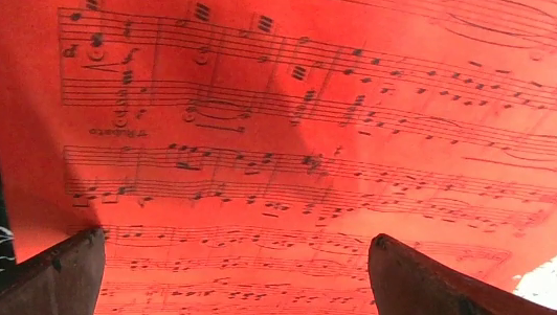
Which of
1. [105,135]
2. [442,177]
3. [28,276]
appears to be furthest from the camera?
[442,177]

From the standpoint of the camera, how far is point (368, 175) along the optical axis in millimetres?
149

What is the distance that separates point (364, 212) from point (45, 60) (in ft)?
0.365

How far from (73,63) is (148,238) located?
0.218ft

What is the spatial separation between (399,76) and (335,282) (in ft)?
0.319

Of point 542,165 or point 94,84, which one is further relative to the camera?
point 542,165

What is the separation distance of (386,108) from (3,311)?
0.349ft

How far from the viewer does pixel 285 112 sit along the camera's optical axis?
12.6 cm

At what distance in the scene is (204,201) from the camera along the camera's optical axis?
14.3 centimetres

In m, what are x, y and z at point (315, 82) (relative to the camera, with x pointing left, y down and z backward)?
(-0.009, -0.020, -0.121)

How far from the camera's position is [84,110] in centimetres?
11.3

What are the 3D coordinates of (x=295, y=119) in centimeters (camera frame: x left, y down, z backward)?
(-0.5, -1.0, -12.8)

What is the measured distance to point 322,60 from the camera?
0.384 feet

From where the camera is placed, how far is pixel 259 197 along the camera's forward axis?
14.7 cm

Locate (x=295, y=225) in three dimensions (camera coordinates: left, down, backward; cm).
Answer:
(-0.6, 2.4, -16.1)

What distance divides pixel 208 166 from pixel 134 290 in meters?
0.069

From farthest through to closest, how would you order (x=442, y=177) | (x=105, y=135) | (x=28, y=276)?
1. (x=442, y=177)
2. (x=105, y=135)
3. (x=28, y=276)

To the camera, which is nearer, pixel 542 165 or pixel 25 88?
pixel 25 88

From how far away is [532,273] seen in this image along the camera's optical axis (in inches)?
8.33

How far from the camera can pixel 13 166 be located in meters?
0.120

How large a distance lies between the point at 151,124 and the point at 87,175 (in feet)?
0.086

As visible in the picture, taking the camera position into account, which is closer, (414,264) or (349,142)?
(414,264)

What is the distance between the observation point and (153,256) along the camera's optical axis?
0.512 feet
